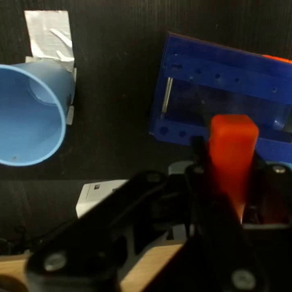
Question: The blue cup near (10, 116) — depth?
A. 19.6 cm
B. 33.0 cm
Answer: B

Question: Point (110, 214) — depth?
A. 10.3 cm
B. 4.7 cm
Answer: A

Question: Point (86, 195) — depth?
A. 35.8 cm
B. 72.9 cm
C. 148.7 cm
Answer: C

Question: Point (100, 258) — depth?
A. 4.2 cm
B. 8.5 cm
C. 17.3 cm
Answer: B

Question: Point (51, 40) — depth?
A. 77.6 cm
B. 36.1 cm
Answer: B

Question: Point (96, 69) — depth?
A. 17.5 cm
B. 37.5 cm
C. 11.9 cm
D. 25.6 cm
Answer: B

